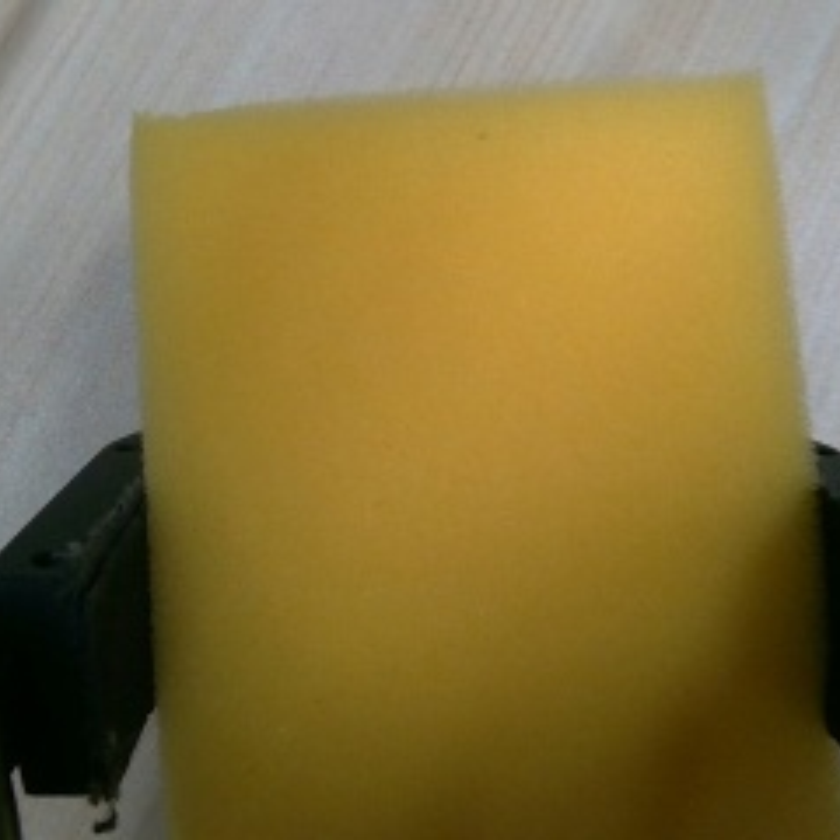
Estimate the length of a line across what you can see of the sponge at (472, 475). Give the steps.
Real size ≈ 6.9 cm
Endpoints: (150, 493), (807, 457)
Apparent size = √((807 − 150)² + (493 − 457)²) = 658 px
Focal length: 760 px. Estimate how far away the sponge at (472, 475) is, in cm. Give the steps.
Distance from the camera = focal length × real size / apparent size = 760 × 6.9 / 658 = 8.0 cm
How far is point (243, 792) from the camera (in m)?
0.07
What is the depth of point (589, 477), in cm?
7.4
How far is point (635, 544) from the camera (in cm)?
7.4
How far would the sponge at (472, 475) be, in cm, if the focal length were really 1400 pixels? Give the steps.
Distance from the camera = focal length × real size / apparent size = 1400 × 6.9 / 658 = 14.7 cm
